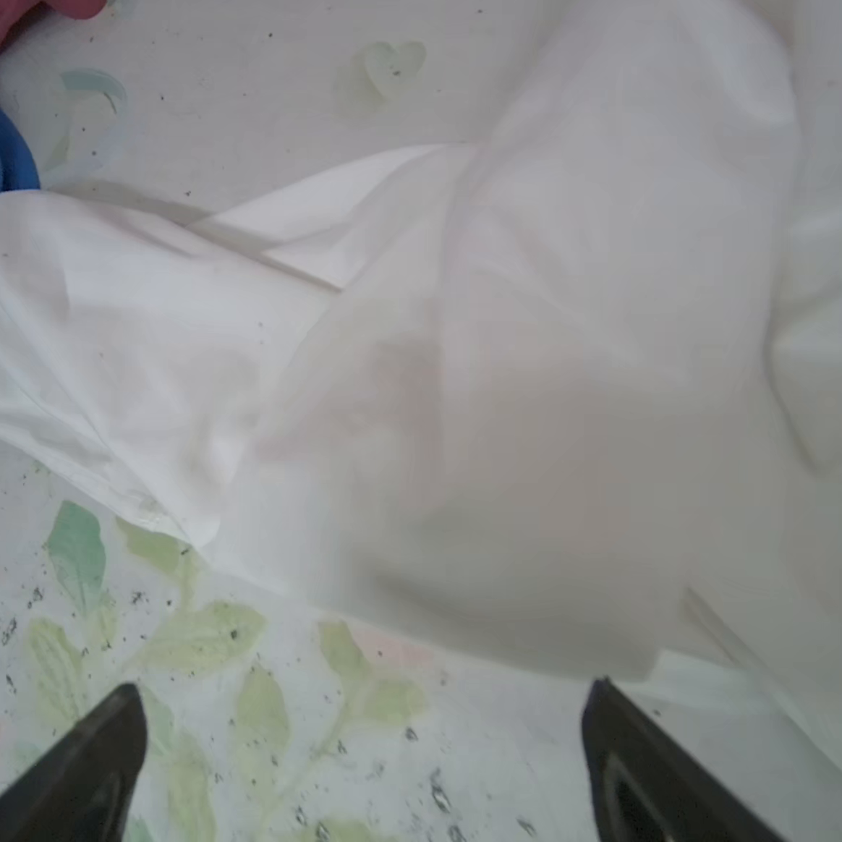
Are the fingers to the left of the white cloth at (547, 270)? Reply YES or NO. Answer: YES
Would a 6.6 cm advance of the gripper leave its fingertips short of the spot where they're even with the white cloth at (547, 270)? Reply YES or NO. Answer: YES
